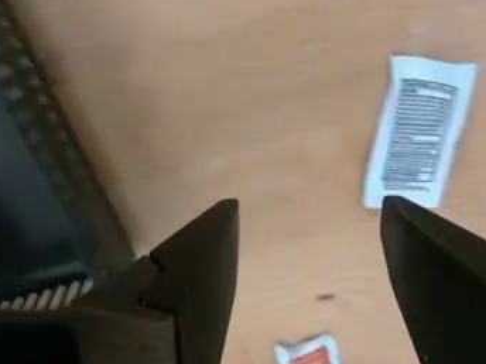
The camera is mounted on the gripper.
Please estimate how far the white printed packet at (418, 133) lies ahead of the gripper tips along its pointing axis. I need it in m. 0.074 m
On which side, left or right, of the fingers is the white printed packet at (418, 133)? Right
